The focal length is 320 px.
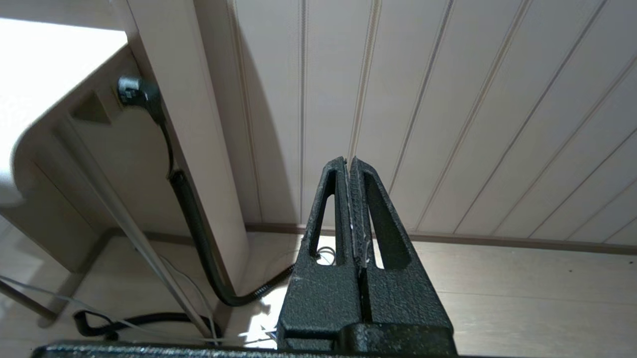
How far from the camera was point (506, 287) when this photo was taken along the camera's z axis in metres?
0.957

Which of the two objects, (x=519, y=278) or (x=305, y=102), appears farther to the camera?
(x=519, y=278)

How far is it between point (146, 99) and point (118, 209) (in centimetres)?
14.9

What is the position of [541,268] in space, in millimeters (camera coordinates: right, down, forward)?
(693, 276, 992)

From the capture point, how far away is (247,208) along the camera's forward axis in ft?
3.149

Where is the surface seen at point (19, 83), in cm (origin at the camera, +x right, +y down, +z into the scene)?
(-27.2, -8.7, 29.2)

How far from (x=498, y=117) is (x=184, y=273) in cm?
94.0

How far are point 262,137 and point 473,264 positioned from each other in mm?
759

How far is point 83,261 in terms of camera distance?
3.209ft

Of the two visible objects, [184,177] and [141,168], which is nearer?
[184,177]

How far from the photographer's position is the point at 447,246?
3.409 feet

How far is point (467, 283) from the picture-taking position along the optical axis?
0.965 m

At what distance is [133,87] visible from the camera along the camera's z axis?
360mm

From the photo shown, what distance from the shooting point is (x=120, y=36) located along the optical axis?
35.7 centimetres

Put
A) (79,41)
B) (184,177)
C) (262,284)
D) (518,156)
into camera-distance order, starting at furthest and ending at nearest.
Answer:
(262,284) > (518,156) > (184,177) > (79,41)

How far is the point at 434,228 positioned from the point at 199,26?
798 mm

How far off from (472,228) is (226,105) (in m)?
0.761

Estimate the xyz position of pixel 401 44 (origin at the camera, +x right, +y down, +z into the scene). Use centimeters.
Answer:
(13.7, -22.4, 53.0)

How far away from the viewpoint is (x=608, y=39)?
494mm

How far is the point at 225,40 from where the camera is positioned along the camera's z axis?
0.563 meters

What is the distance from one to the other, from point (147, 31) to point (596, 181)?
3.000 feet

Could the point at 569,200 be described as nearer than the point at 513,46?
No

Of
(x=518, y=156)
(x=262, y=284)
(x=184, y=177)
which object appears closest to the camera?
(x=184, y=177)
